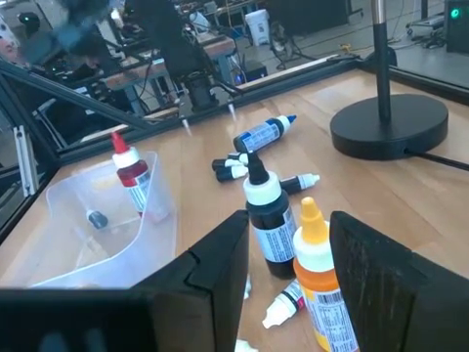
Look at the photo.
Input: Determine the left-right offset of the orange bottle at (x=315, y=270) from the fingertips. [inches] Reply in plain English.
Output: The TCP must translate sideways to align with the orange bottle at (x=315, y=270), by 0.7 in right.
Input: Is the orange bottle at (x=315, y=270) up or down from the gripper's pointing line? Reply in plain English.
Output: To aim directly at the orange bottle at (x=315, y=270), the end effector must shift, in its own frame, down.
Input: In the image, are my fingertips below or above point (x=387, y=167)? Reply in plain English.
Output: The fingertips appear below point (x=387, y=167) in the image.
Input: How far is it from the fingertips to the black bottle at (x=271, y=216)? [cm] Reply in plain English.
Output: From the fingertips, the distance to the black bottle at (x=271, y=216) comes to 13.1 cm.
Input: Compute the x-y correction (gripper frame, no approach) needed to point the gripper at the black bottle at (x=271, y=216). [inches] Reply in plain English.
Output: The sideways and vertical offset from the gripper's axis to the black bottle at (x=271, y=216) is 0.2 in left and 2.2 in down.
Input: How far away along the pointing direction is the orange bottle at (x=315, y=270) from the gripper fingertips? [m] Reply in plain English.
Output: Projected onto the approach axis, the distance from the fingertips to the orange bottle at (x=315, y=270) comes to 0.047 m.
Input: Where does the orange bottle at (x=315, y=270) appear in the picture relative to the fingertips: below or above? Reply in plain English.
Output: In the picture, the orange bottle at (x=315, y=270) is below the fingertips.
